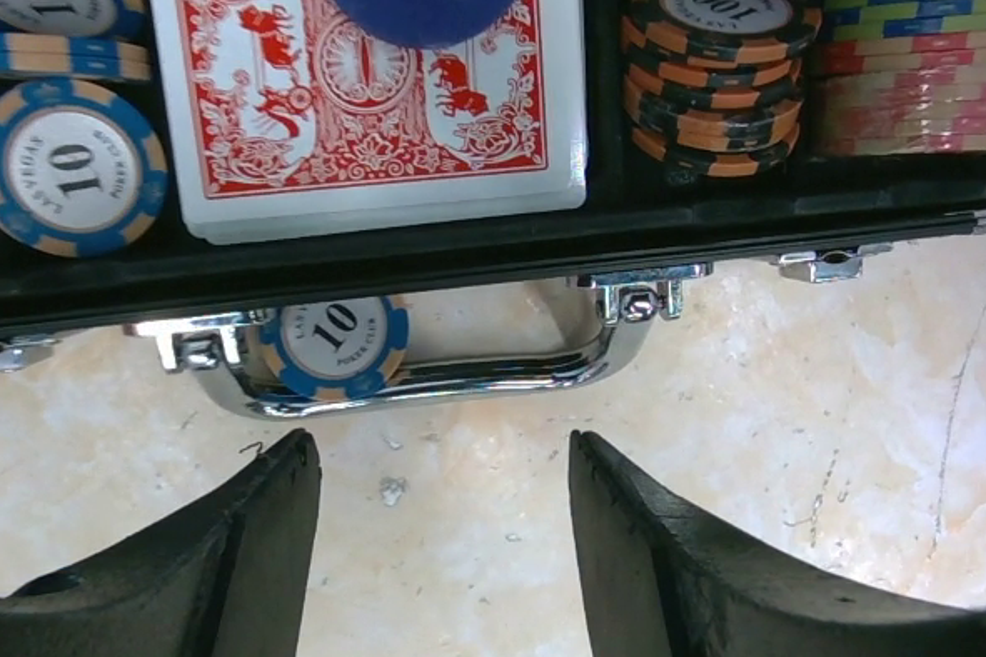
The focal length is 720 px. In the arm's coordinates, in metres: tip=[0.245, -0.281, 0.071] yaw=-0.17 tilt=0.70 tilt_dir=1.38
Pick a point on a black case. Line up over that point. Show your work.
Black case: pixel (826, 205)
Going straight down, the gripper lands at: (438, 397)
Error right in the image ≈ 0.085 m
Error up in the image ≈ 0.050 m
Image right, in the arm's axes = (cos(yaw), sin(yaw)) = (cos(-0.17), sin(-0.17)) = (0.986, -0.169)
Image up, in the arm's axes = (-sin(yaw), cos(yaw)) = (0.169, 0.986)
Move = error right · image right + error up · image up = 0.085 · (0.986, -0.169) + 0.050 · (0.169, 0.986) = (0.092, 0.035) m
Target = tip + move = (0.245, -0.281) + (0.092, 0.035) = (0.337, -0.246) m
Distance to move = √(0.092² + 0.035²) = 0.098 m
Lined up before moving (within 0.02 m)? 0.098 ≥ 0.02, so no
